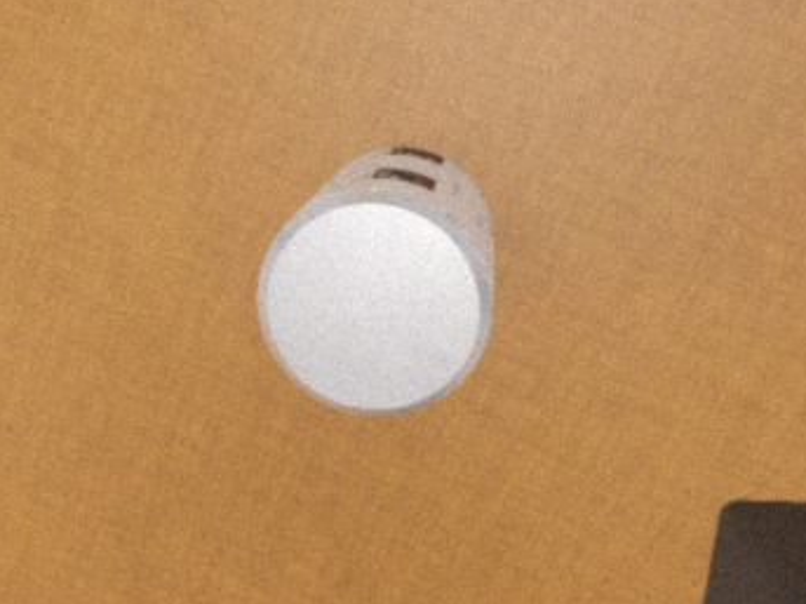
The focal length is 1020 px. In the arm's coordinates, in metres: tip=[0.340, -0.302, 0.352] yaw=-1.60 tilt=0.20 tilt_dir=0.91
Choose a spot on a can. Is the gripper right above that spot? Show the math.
Can: at (381, 285)
Where the gripper would land: (427, 140)
Gap right in the picture ≈ -0.005 m
Gap up in the picture ≈ -0.032 m
Picture right, in the arm's axes = (cos(yaw), sin(yaw)) = (cos(-1.60), sin(-1.60)) = (-0.029, -1.000)
Picture up, in the arm's axes = (-sin(yaw), cos(yaw)) = (1.000, -0.029)
Move = gap right * picture right + gap up * picture up = -0.005 * (-0.029, -1.000) + (-0.032) * (1.000, -0.029) = (-0.032, 0.006) m
Goal = tip + move = (0.340, -0.302) + (-0.032, 0.006) = (0.308, -0.296) m
Distance to move = sqrt((-0.032)^2 + 0.006^2) = 0.033 m
Lined up (within 0.02 m)? 0.033 >= 0.02, so no
